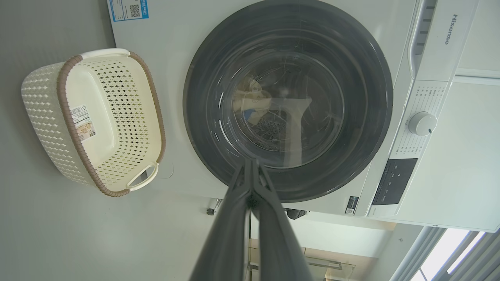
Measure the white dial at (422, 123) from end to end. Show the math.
Physical size ≈ 5.2 cm
Edges: (417, 134), (428, 112)
Apparent size = sqrt((428 - 417)^2 + (134 - 112)^2) = 25 px
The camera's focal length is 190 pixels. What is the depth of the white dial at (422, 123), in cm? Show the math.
Distance from the camera = focal length * physical size / apparent size = 190 * 5.2 / 25 = 39.5 cm
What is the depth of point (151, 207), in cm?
71.0
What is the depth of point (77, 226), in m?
0.433
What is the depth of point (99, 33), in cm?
45.0
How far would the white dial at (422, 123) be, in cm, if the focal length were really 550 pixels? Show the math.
Distance from the camera = focal length * physical size / apparent size = 550 * 5.2 / 25 = 114.4 cm
